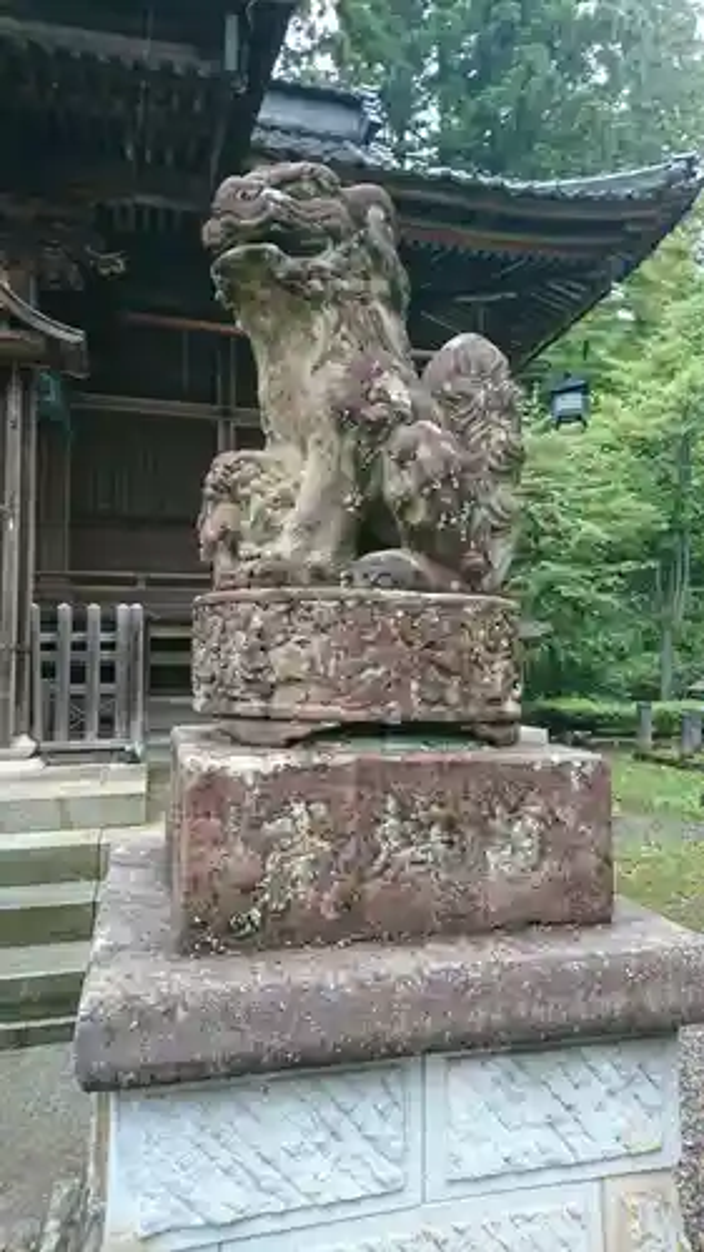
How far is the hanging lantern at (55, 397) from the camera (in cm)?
513.3
